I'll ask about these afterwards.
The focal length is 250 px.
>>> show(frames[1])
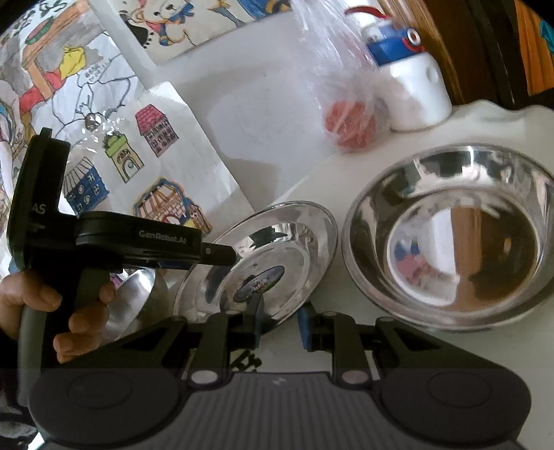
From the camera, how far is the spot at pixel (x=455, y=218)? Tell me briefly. About 145 mm.
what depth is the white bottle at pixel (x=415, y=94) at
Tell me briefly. About 257 mm.
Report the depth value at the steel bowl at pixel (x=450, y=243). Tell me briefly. Estimated at 136 mm.
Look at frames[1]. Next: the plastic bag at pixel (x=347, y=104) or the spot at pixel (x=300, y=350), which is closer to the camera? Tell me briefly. The spot at pixel (x=300, y=350), by the look of it.
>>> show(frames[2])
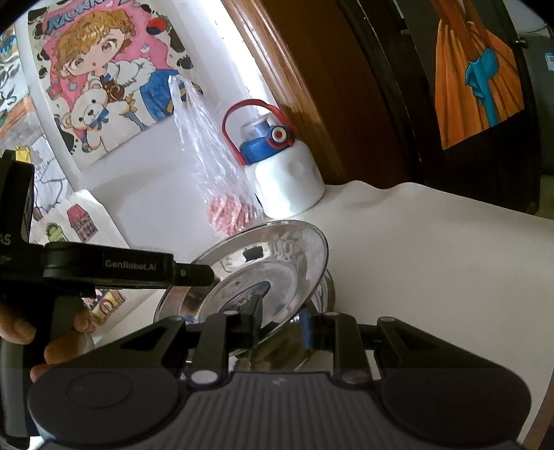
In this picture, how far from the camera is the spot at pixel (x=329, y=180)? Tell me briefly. Roughly 466 mm from the viewpoint.
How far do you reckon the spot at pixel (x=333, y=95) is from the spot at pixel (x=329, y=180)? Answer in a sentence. They're about 161 mm apart.
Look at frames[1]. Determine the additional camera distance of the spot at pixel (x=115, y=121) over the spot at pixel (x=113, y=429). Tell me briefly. About 213 mm further away.
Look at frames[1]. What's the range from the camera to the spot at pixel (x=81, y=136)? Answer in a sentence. The depth is 229 mm.
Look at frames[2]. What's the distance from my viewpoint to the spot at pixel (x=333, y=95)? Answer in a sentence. I'd estimate 395 mm.
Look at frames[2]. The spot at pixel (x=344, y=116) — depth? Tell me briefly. 418 mm from the camera.
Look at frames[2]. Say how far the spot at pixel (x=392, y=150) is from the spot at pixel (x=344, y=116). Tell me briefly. Estimated: 170 mm.
